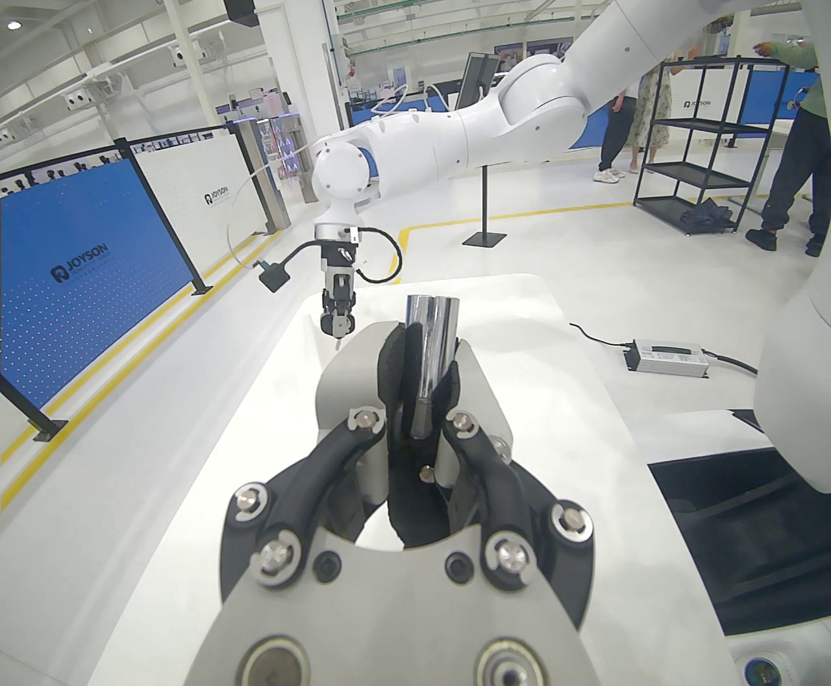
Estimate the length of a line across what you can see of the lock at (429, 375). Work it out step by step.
Physical span: about 4.8 cm
Edges: (427, 437), (433, 295)
Span in pixels = sqrt((433 - 427)^2 + (437 - 295)^2) = 142 px
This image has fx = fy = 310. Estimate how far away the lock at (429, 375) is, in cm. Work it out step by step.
Distance from the camera = focal length * physical span / span in pixels = 310 * 4.8 / 142 = 10.5 cm
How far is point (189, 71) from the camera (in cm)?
409.9
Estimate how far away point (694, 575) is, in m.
0.264
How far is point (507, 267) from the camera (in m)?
2.186
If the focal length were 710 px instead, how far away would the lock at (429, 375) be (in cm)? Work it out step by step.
Distance from the camera = focal length * physical span / span in pixels = 710 * 4.8 / 142 = 24.0 cm
